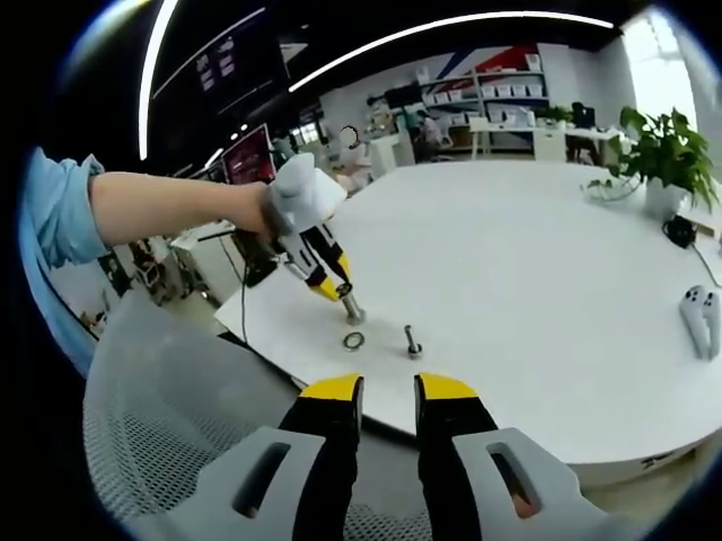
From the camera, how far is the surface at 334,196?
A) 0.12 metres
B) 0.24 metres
B)
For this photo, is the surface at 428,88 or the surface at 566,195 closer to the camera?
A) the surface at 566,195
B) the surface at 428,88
A)
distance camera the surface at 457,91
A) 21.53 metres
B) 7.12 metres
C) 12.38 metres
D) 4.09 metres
D)
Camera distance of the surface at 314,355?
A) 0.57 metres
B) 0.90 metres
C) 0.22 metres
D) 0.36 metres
D)
